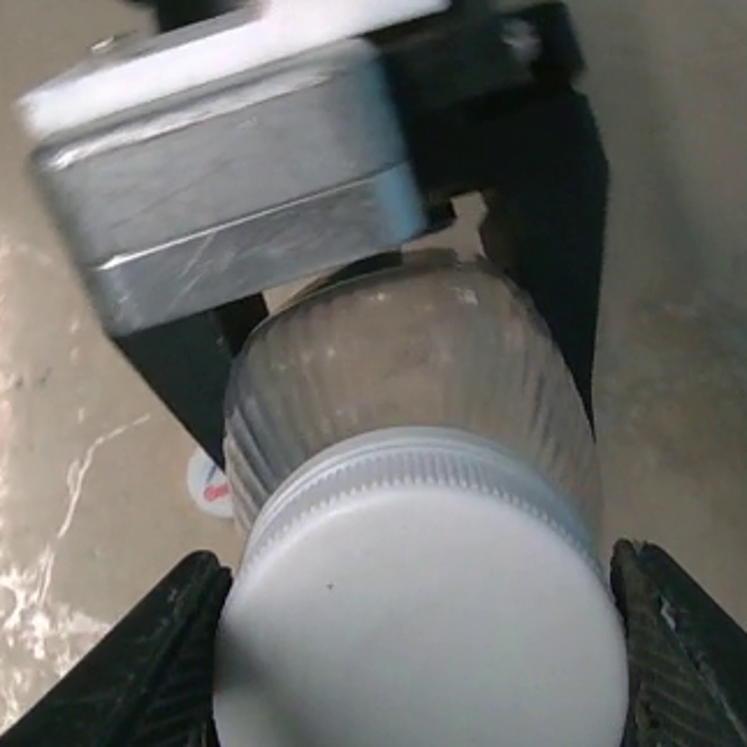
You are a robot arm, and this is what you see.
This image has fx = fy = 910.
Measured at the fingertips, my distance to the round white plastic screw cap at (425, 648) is 0.5 inches.
